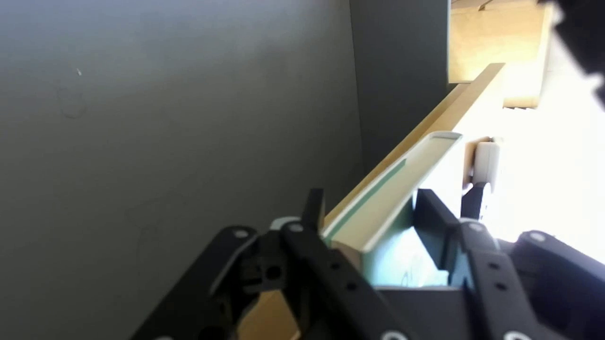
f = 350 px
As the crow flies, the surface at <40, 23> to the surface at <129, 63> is 2.6 inches.
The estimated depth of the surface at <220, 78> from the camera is 15.2 inches.
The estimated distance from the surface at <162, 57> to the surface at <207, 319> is 12.0 inches.
